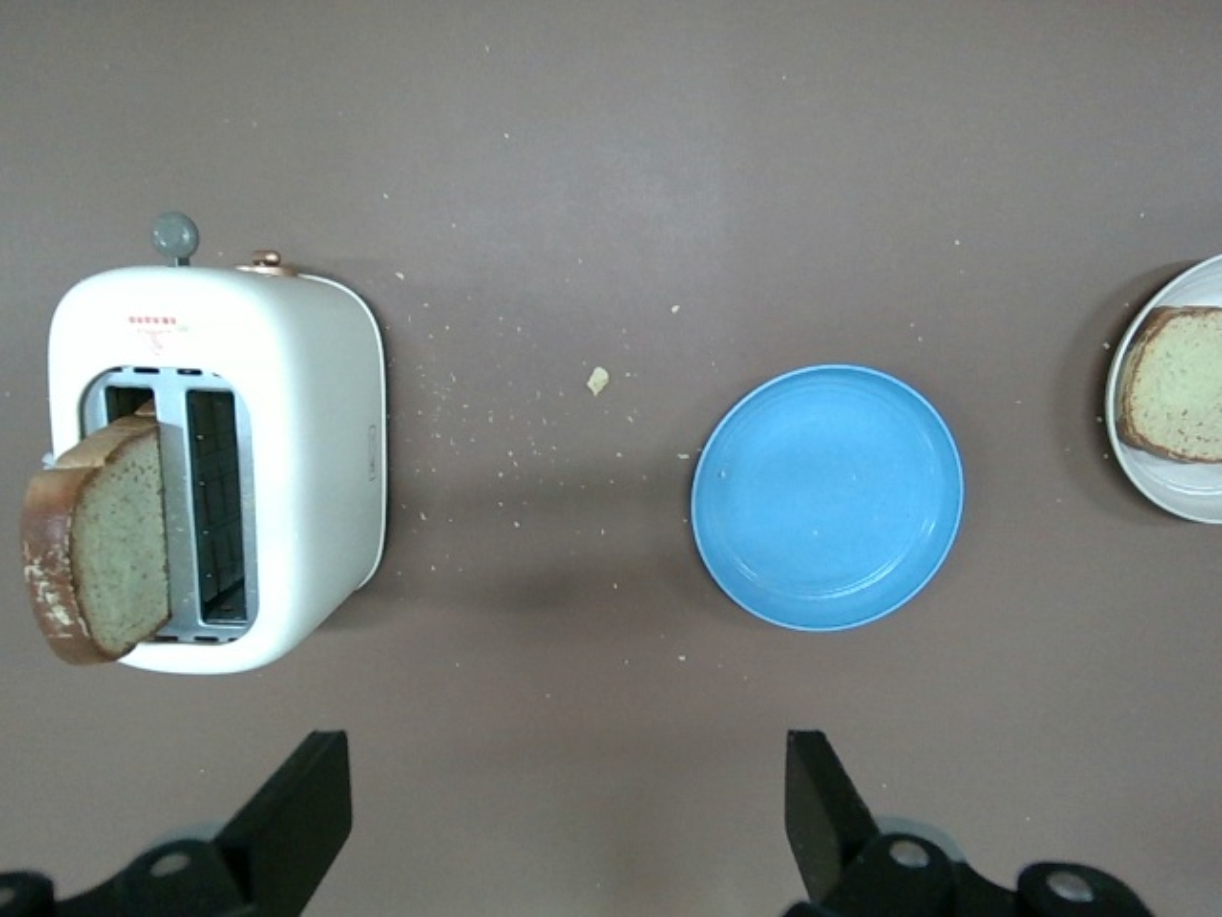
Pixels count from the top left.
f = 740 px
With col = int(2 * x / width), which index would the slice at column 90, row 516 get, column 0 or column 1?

Column 0.

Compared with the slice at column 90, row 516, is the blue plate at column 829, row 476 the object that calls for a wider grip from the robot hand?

Yes.

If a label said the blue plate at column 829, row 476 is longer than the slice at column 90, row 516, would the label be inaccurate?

No.

